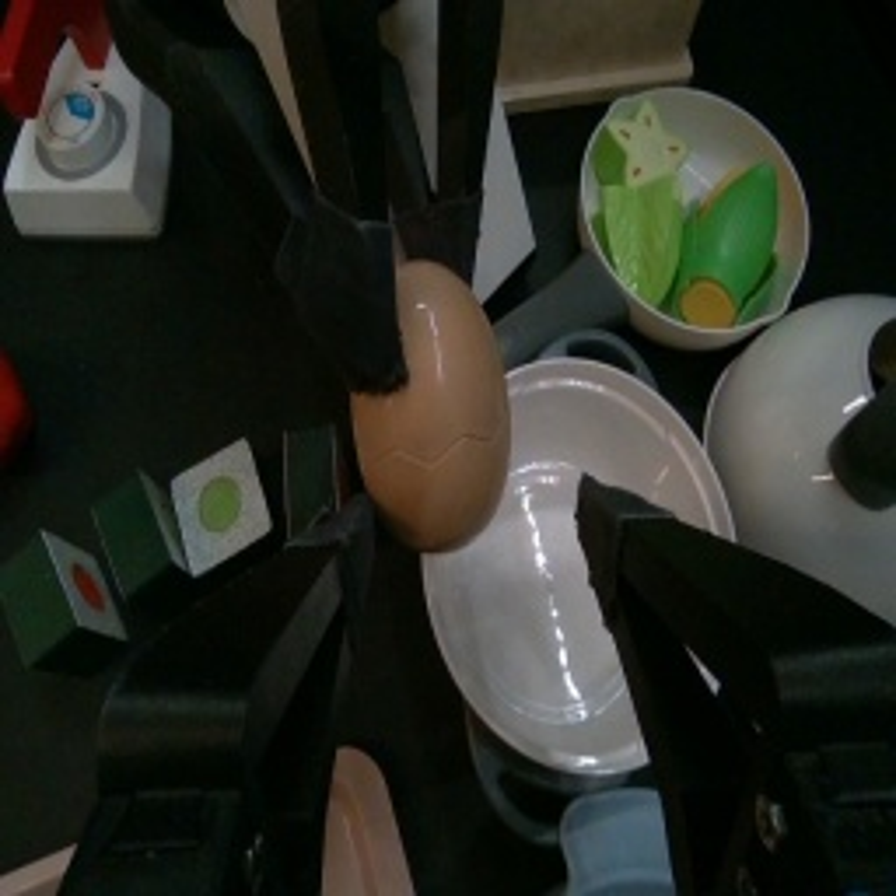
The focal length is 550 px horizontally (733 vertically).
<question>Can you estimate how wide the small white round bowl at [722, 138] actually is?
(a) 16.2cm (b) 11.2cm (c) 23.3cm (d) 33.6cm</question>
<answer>b</answer>
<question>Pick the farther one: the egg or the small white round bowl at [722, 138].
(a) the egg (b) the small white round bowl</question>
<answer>b</answer>
